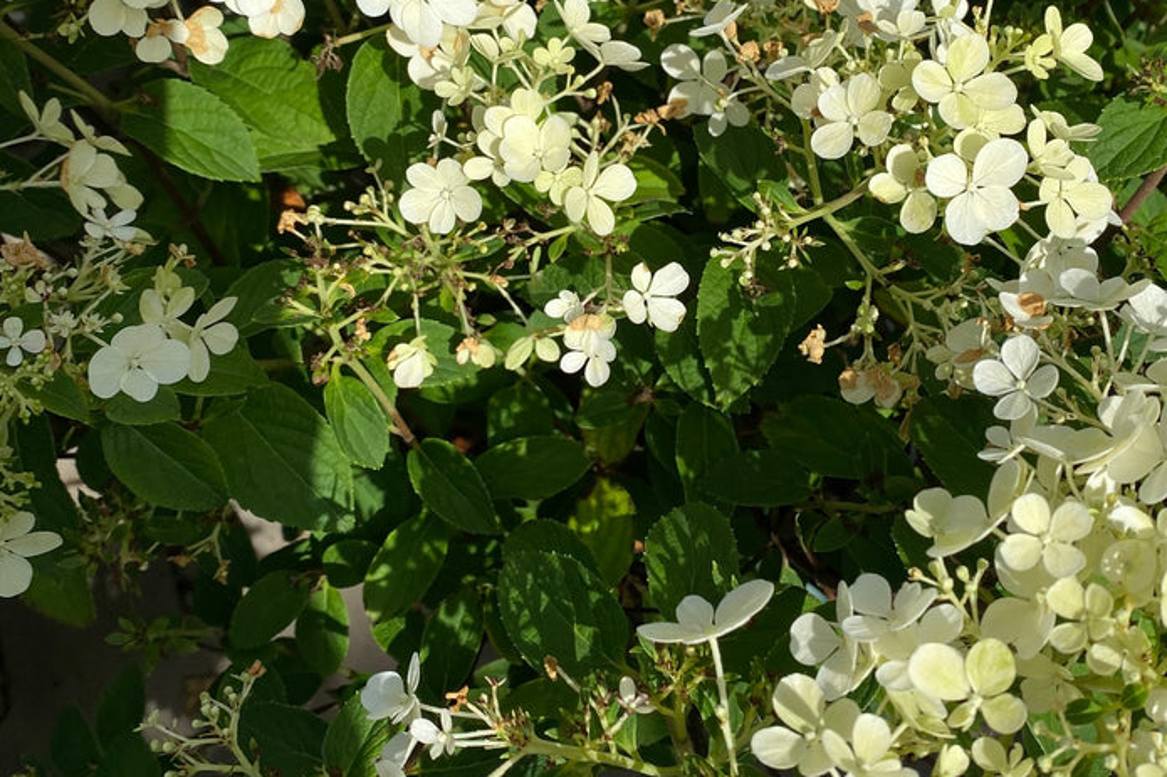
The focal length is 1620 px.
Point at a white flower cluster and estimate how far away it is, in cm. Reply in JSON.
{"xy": [897, 64], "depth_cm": 39.2}
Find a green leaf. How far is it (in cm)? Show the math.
Position in the image: (282, 460)
Edge pixels: (235, 410), (346, 524)
Apparent size = √((346 - 235)² + (524 - 410)²) = 159 px
True size ≈ 4.5 cm
Depth = focal length · true size / apparent size = 1620 · 4.5 / 159 = 45.8 cm
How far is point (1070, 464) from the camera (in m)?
0.343
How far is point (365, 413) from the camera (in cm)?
45.6
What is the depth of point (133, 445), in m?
0.450
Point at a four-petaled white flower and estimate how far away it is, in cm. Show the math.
Position in the image: (709, 615)
Edge pixels: (645, 640), (773, 593)
Apparent size = √((773 - 645)² + (640 - 593)²) = 136 px
True size ≈ 3.1 cm
Depth = focal length · true size / apparent size = 1620 · 3.1 / 136 = 36.9 cm
